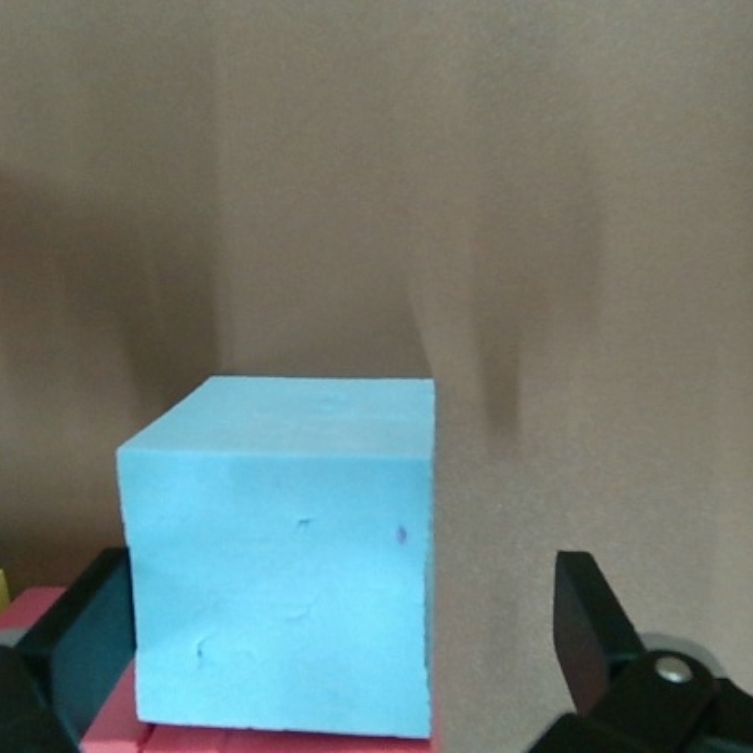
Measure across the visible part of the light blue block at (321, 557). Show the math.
Real span: about 5.8 cm
Edge pixels: (132, 556), (433, 559)
Span in the image = sqrt((433 - 132)^2 + (559 - 556)^2) = 301 px
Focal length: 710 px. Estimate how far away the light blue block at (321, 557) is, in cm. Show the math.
Depth = focal length * real span / span in the image = 710 * 5.8 / 301 = 13.7 cm
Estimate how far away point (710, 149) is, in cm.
17.0
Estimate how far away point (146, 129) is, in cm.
17.8
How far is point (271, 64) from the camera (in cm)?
17.3
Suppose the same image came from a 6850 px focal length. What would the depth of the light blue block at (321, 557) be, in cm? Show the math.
Depth = focal length * real span / span in the image = 6850 * 5.8 / 301 = 132.0 cm
